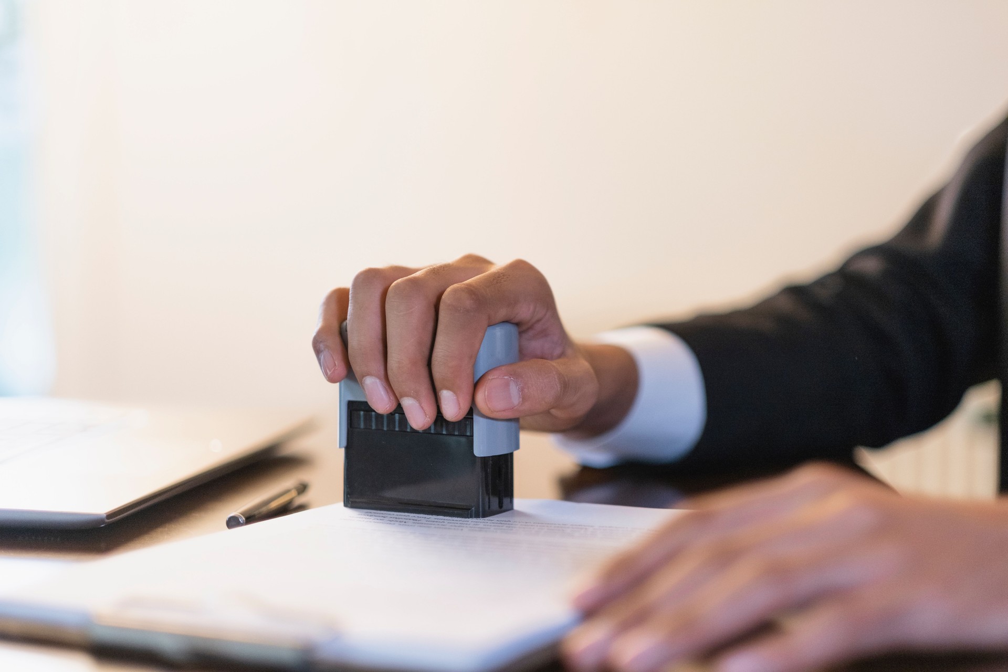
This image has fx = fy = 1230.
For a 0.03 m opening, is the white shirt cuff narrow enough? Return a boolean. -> false
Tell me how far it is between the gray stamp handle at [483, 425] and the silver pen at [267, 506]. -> 0.104 m
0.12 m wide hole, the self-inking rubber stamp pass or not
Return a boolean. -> true
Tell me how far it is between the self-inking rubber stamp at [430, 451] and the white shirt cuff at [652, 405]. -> 0.196 m
